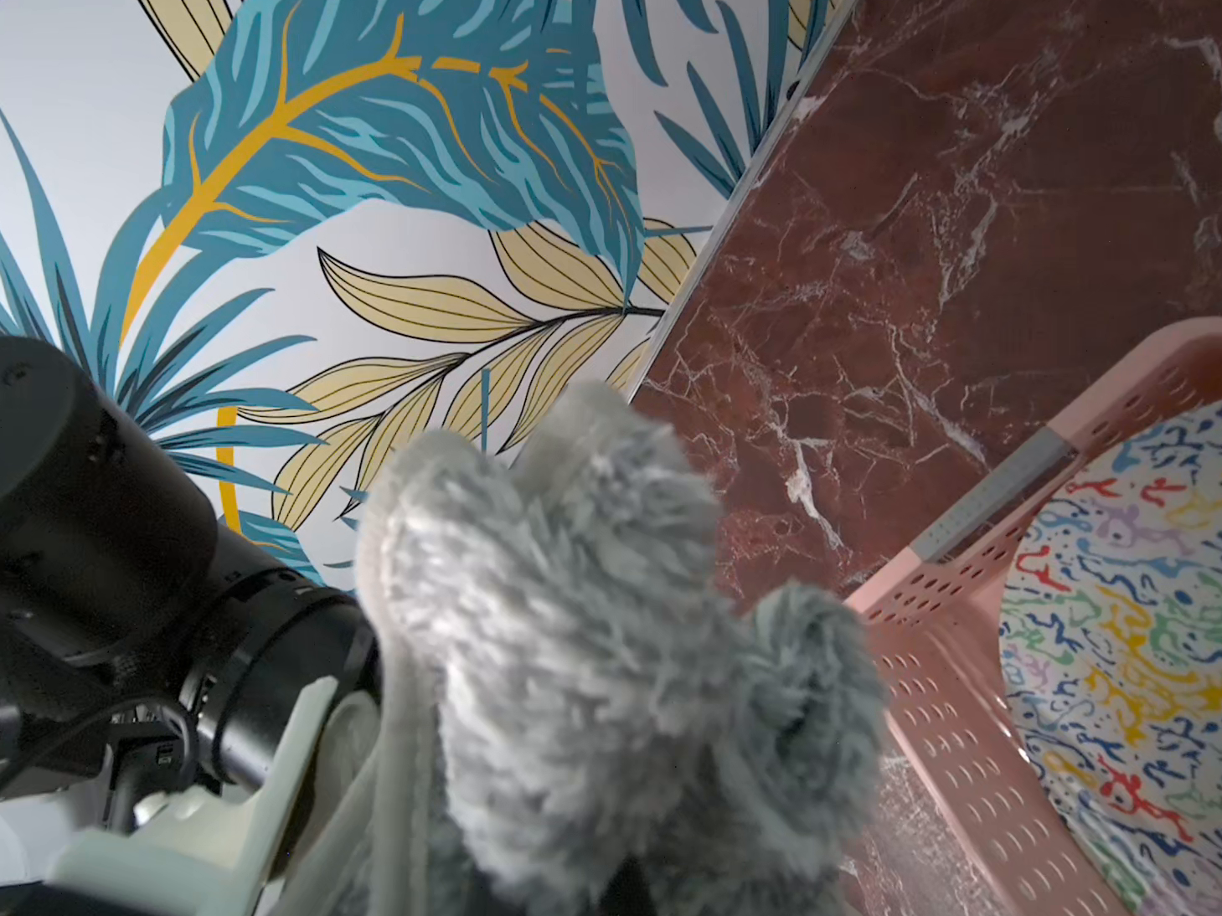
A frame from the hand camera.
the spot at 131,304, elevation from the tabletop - 457 mm
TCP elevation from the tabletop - 351 mm
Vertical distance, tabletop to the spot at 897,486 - 0 mm
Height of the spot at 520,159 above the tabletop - 194 mm
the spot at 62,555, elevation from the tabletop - 429 mm
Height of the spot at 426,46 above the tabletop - 301 mm
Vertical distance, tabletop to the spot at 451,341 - 189 mm
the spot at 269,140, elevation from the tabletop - 389 mm
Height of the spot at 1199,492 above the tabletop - 62 mm
